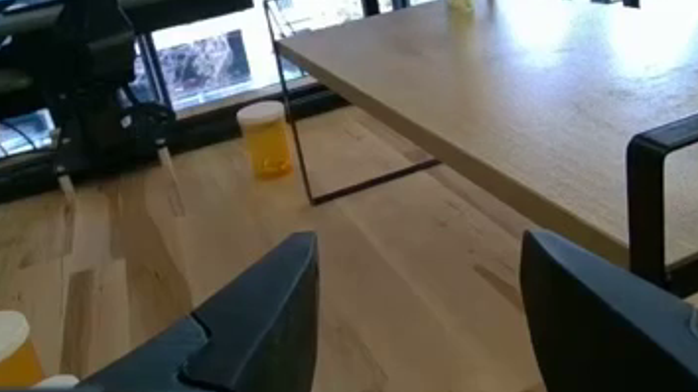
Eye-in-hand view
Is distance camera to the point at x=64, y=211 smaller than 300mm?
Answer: nope
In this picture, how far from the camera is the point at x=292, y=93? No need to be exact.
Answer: 819mm
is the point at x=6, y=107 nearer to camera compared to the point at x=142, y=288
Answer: nope
